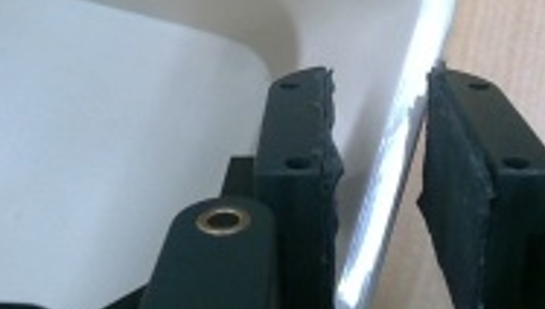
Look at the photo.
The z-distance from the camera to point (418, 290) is 146 mm.
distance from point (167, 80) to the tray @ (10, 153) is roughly 46 mm
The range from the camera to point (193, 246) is 70 mm.
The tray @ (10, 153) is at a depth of 176 mm.
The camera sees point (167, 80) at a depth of 176 mm.
